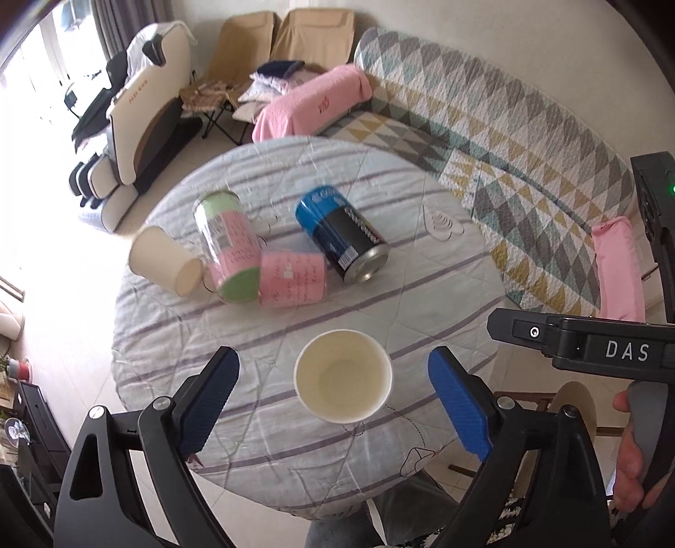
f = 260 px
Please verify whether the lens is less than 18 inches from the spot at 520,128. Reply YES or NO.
NO.
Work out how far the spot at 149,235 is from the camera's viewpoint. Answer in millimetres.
I'd say 262 millimetres.
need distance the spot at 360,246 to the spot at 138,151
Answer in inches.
About 64.5 inches, straight-line.
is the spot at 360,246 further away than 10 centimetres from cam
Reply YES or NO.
YES.
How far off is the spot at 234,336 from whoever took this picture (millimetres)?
Roughly 275 millimetres from the viewpoint.
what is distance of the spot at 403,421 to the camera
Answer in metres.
It's 0.234 metres away.
